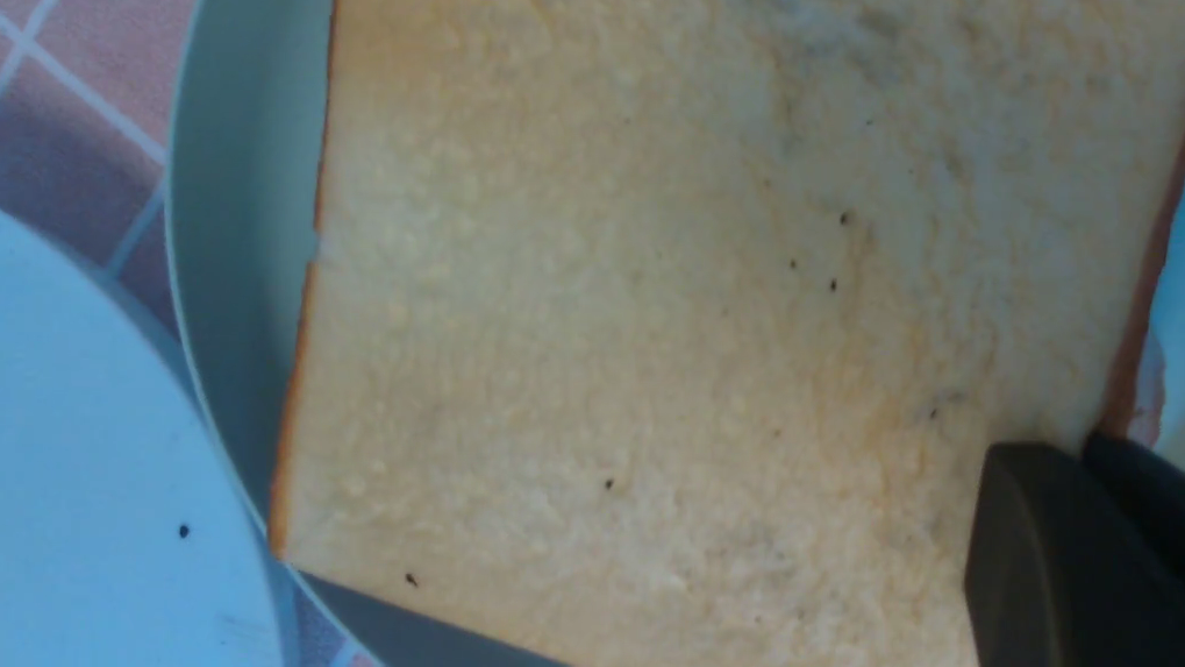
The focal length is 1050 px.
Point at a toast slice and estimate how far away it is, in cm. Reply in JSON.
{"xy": [769, 92], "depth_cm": 11.9}
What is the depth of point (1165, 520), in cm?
9.8
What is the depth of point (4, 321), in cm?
20.3
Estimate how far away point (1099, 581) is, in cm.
8.9
